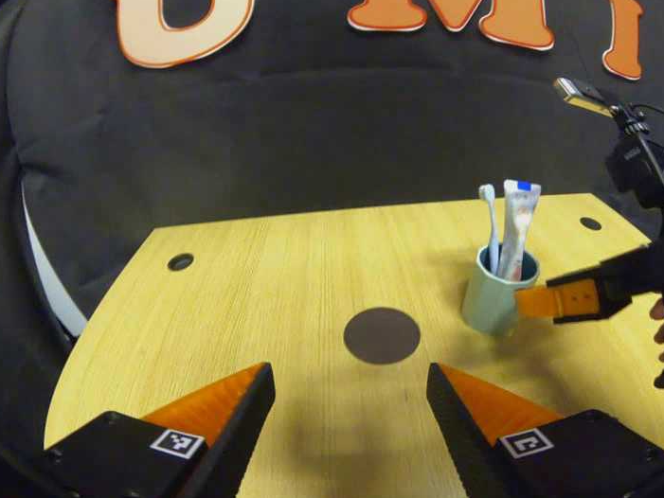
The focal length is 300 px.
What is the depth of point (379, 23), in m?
0.36
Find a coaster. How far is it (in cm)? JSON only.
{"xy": [382, 335], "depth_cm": 34.0}
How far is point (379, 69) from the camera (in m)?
0.42
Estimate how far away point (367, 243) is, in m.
0.50
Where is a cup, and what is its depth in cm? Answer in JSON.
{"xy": [489, 306], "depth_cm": 30.4}
